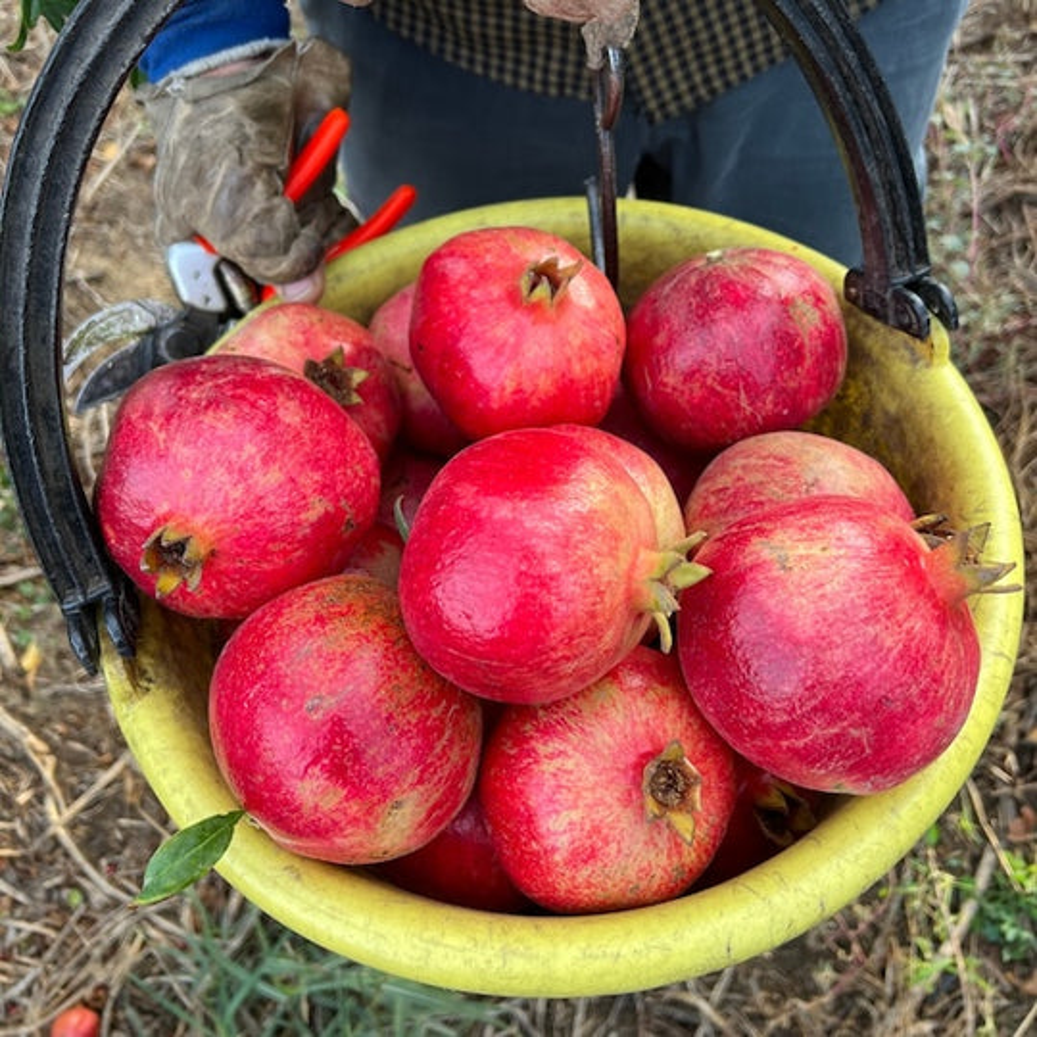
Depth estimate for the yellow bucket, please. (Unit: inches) 22.0 in.
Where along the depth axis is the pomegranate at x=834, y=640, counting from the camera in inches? 21.8 in.
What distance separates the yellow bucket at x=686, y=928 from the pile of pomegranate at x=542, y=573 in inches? 4.9 in.
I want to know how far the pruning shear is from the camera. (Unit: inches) 29.8 in.
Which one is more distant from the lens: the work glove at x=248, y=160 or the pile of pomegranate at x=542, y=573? The work glove.
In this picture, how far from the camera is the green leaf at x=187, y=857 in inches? 22.0 in.
